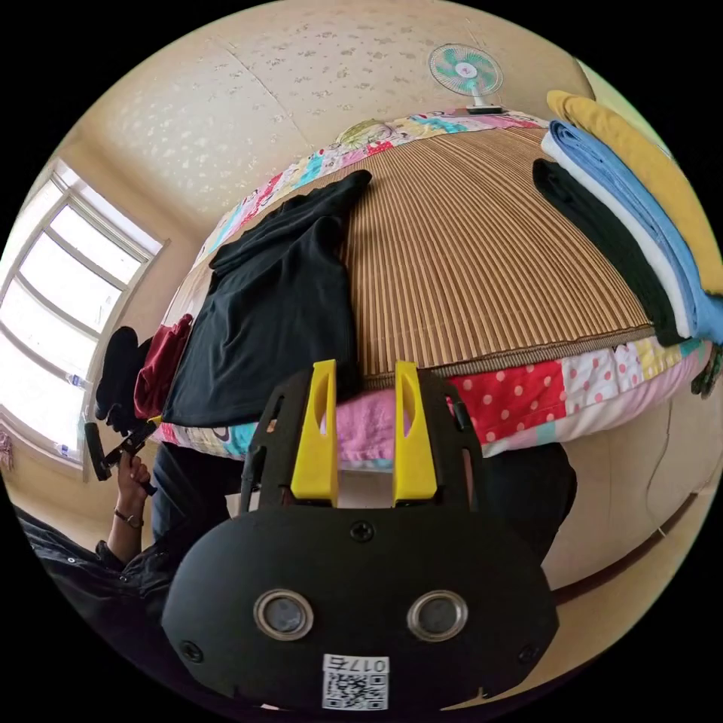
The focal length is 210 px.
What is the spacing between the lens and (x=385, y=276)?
240 millimetres

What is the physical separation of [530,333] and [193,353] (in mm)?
598

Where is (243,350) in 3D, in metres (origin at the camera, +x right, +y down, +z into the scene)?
(-0.168, -0.026, 0.274)

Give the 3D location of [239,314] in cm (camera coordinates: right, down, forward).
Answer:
(-21.3, -9.4, 32.5)

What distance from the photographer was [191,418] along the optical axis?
298mm

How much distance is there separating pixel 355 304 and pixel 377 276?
4.7cm

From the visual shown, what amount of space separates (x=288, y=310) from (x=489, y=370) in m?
0.246

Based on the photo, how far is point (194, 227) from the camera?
1.299 metres

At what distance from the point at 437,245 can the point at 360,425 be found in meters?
0.232

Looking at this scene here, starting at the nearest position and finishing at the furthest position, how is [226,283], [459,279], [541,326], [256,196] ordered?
[541,326], [459,279], [226,283], [256,196]

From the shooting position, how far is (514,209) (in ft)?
0.667

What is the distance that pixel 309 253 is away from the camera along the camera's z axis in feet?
0.973

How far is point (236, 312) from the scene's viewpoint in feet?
1.078

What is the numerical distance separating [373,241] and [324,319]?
0.153 metres

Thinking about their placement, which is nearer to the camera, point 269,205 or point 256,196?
point 269,205

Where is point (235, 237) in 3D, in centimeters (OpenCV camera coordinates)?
(-55.3, -57.5, 72.5)

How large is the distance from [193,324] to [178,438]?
362mm

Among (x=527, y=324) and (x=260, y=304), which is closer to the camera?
(x=527, y=324)

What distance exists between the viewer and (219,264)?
475mm

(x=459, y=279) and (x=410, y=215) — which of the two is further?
(x=410, y=215)

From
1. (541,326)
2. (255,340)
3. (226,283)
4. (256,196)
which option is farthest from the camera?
(256,196)

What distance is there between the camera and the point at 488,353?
0.158 m

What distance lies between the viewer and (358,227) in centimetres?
31.8
